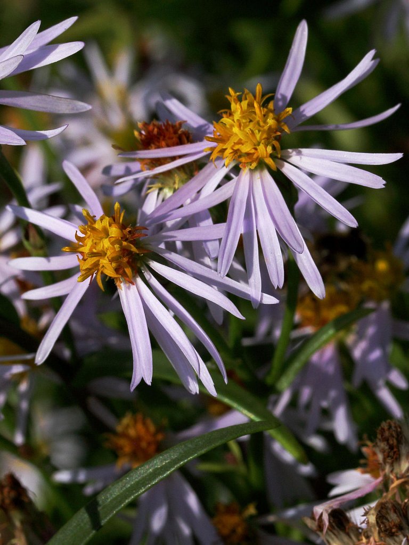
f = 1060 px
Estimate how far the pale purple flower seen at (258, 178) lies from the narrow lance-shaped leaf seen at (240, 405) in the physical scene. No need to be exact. 1 inch
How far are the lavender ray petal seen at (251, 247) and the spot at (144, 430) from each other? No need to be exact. 2 inches
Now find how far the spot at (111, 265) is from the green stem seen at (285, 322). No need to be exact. 1 inch
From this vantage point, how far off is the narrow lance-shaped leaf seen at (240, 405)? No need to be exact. 5 inches
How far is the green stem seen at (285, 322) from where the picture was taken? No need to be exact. 5 inches
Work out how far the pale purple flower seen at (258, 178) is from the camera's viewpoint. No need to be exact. 5 inches
